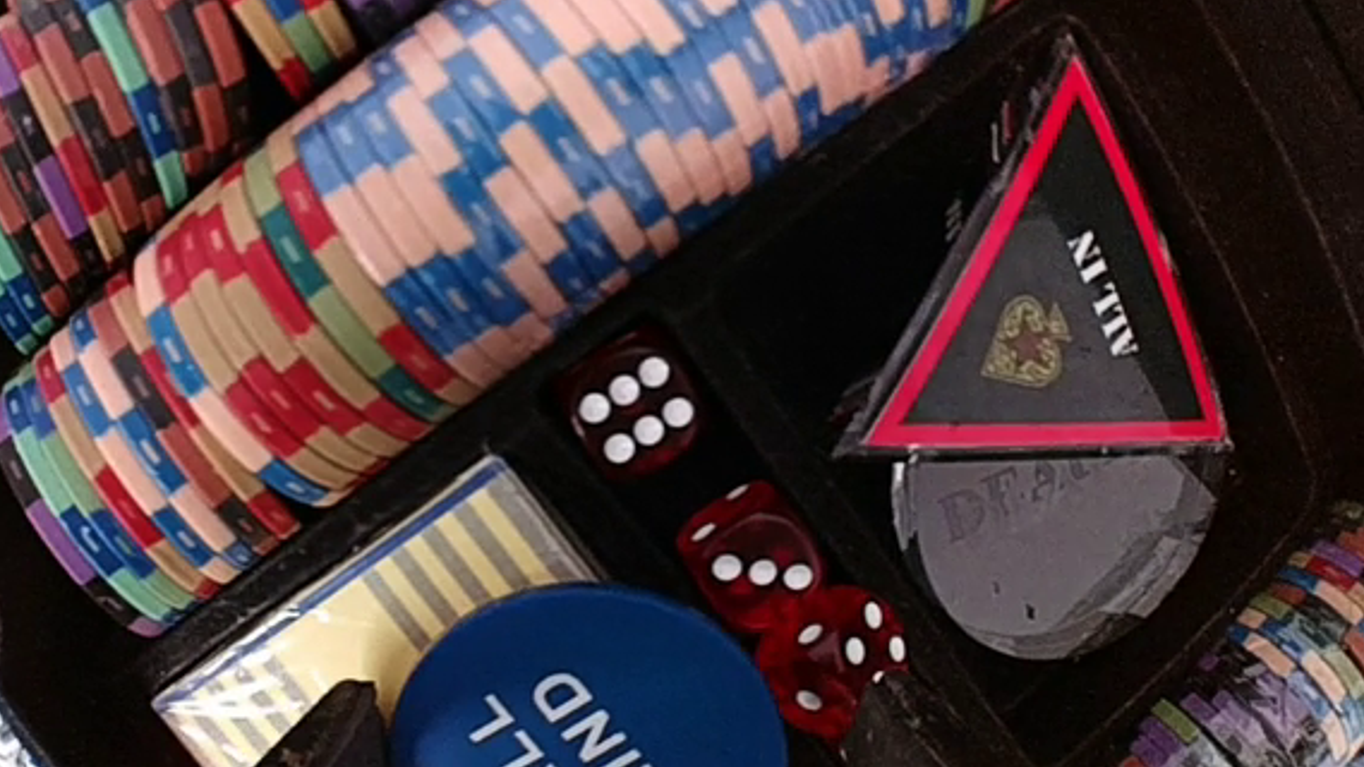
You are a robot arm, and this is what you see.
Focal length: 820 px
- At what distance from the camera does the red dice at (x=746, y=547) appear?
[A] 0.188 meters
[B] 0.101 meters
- [B]
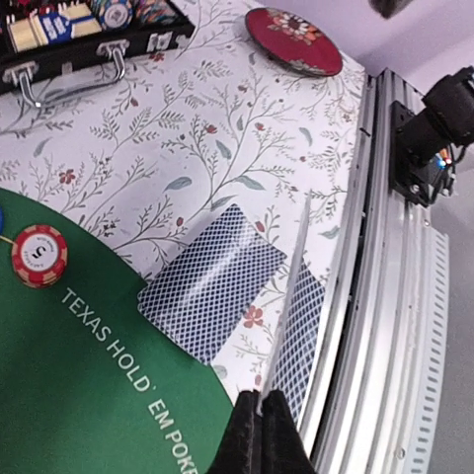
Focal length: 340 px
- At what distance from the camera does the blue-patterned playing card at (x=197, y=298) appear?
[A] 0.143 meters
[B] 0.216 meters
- [B]
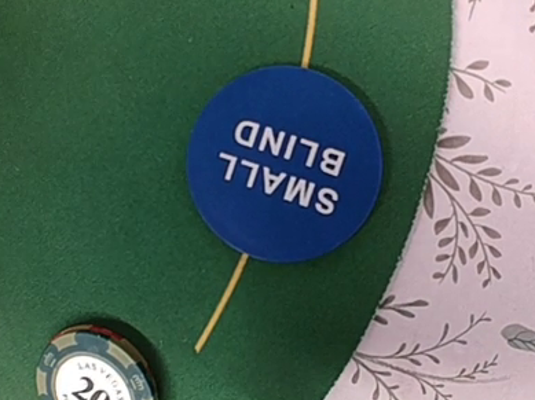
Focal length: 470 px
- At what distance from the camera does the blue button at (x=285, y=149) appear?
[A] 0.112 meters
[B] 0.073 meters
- [A]
